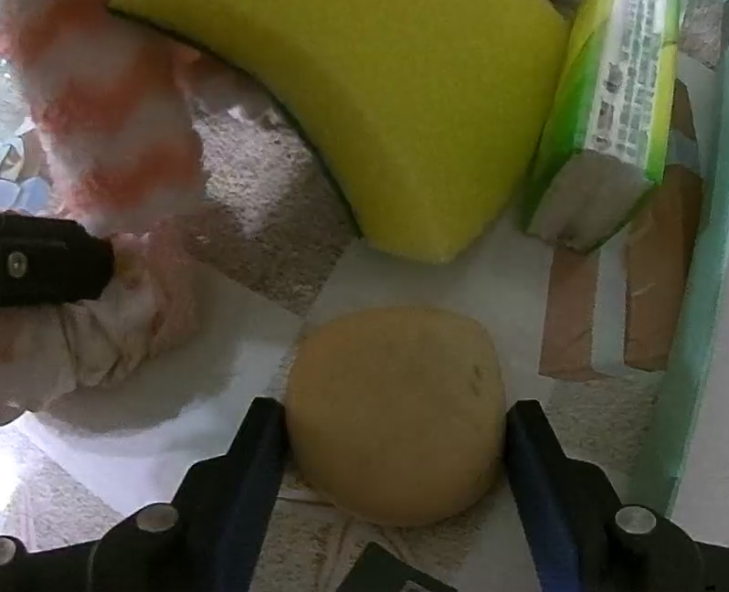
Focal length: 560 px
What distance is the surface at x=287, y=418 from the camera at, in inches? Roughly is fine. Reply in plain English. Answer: 5 inches from the camera.
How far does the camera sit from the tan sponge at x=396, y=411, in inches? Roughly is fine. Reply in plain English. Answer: I'd estimate 4 inches.
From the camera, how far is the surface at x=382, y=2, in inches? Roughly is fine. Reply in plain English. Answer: I'd say 3 inches.
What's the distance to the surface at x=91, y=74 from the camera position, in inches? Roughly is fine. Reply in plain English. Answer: It's roughly 3 inches from the lens.
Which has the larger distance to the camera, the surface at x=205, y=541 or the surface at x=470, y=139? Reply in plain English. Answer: The surface at x=470, y=139, I'd say.
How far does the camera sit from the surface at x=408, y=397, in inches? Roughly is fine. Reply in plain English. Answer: Roughly 4 inches from the viewpoint.
